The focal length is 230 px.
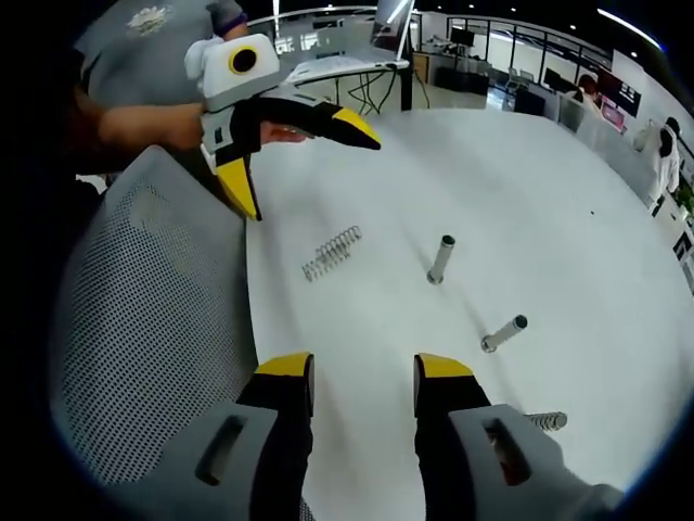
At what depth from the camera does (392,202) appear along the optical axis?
29.3 centimetres

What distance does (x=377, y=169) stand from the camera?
34.4cm

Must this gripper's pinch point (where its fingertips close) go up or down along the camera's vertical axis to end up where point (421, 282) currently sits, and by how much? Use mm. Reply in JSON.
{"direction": "up", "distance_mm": 35}

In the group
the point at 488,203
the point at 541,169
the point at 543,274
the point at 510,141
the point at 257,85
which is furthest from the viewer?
the point at 510,141

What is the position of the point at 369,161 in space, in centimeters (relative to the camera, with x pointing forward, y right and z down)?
(36.2, 2.2, -15.8)

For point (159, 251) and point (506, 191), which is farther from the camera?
point (506, 191)

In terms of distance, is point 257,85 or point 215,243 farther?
point 215,243

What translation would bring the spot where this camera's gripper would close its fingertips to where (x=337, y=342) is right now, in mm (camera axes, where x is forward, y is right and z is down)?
(63, -20, 14)

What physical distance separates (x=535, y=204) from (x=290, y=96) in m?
0.373

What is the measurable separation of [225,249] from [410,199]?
250 millimetres

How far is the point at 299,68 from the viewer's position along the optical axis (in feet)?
1.470

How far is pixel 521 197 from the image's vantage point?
29.2 cm

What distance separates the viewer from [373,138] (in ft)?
0.543

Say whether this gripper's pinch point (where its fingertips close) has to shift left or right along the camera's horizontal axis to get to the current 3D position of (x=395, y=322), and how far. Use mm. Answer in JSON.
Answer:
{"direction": "right", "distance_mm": 31}

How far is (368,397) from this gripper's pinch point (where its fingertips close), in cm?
6.1

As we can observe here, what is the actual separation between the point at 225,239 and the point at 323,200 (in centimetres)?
14.3

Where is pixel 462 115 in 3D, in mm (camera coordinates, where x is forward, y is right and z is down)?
(517, 304, -400)

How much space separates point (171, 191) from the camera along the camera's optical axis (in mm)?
189

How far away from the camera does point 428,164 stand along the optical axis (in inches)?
13.74

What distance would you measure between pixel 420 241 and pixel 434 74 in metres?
5.316

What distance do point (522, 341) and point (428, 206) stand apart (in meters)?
0.198

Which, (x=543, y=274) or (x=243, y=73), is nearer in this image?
(x=243, y=73)

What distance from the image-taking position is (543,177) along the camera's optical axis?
13.00 inches

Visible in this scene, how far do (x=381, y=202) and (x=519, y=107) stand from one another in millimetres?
4691

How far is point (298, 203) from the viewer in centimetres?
30.7

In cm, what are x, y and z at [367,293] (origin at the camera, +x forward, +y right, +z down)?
(21.6, 1.0, 3.6)

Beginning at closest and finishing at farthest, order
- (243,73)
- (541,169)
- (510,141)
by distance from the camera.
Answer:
1. (243,73)
2. (541,169)
3. (510,141)
